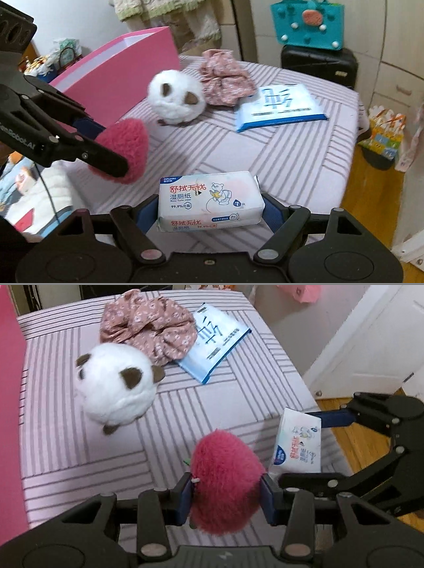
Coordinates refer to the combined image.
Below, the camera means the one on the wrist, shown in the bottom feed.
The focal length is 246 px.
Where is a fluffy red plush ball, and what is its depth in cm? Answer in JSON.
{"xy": [225, 478], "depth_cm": 13.2}
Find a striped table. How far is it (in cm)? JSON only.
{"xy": [90, 445], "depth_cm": 20.4}
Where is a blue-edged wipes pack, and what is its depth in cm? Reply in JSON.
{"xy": [213, 340], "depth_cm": 29.1}
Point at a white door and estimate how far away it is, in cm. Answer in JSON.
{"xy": [402, 317], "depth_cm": 71.7}
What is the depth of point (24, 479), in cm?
16.7
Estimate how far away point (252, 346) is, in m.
0.326
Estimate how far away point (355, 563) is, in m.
0.047
